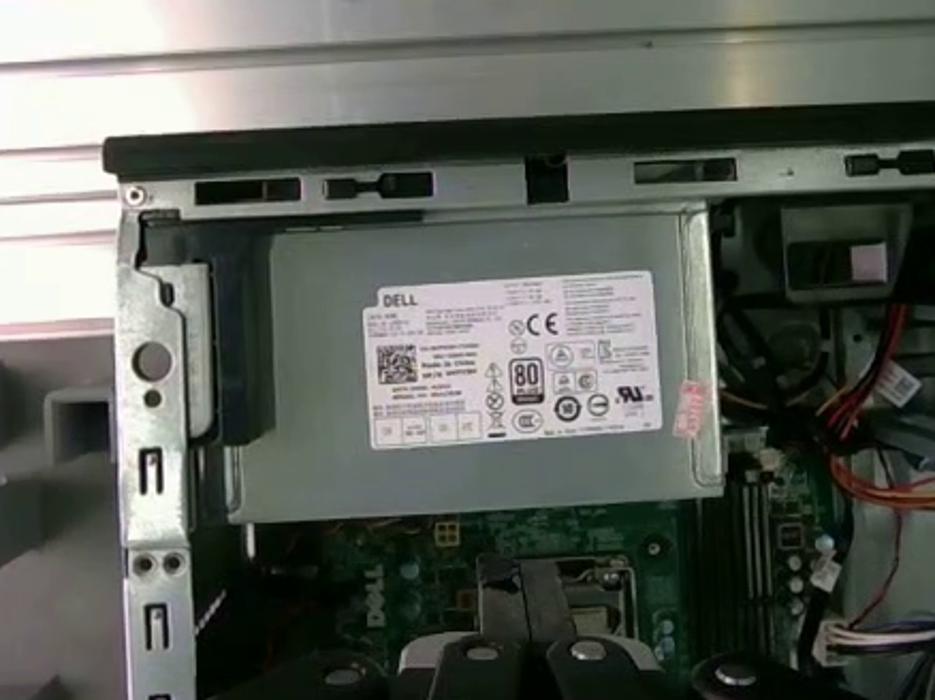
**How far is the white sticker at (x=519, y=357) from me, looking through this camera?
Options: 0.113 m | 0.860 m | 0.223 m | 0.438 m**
0.223 m

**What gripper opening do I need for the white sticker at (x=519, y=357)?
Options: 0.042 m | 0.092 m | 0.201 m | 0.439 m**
0.042 m

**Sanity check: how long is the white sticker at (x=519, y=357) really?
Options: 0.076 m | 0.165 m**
0.076 m

